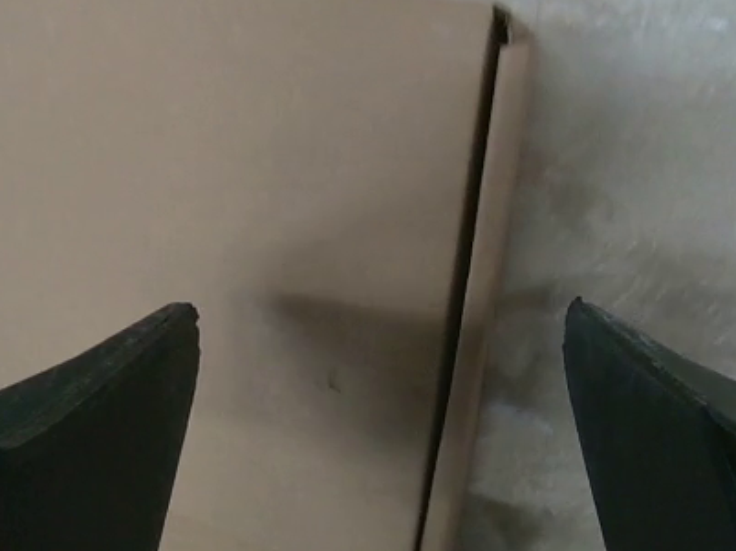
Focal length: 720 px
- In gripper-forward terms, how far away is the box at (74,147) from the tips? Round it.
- 5 cm
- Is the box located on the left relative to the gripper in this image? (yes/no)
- Yes
